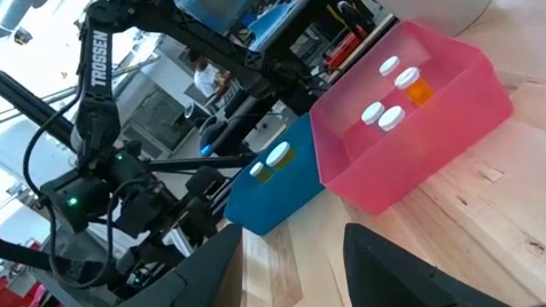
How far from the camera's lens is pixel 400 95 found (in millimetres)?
544

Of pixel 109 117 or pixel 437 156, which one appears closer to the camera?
pixel 437 156

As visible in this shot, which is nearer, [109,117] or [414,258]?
[414,258]

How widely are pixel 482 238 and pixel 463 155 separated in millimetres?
107

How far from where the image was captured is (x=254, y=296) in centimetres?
48.5

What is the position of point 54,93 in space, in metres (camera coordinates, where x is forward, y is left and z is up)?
(3.465, 2.126, 0.586)

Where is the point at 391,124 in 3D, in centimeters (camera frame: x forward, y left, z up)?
(38.6, -12.1, 3.0)

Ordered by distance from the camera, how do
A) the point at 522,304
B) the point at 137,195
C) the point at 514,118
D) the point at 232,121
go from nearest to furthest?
the point at 522,304 < the point at 514,118 < the point at 137,195 < the point at 232,121

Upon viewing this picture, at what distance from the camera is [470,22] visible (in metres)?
0.529

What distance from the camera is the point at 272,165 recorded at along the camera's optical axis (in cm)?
56.0

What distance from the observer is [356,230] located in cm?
9.7

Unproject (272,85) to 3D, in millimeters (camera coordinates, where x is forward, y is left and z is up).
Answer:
(708, 2, 129)

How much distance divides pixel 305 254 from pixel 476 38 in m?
0.357

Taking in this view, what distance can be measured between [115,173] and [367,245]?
0.478 metres

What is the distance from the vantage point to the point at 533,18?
0.428 meters

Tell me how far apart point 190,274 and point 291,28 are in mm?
1110

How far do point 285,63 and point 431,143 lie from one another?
1.410 feet

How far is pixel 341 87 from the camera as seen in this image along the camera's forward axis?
22.76 inches

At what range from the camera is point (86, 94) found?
1.656 feet

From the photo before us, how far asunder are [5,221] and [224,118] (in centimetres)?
353.0

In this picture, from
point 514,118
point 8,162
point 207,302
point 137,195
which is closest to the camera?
point 207,302

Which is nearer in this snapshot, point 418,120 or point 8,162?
point 418,120

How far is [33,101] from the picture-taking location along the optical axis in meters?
0.663
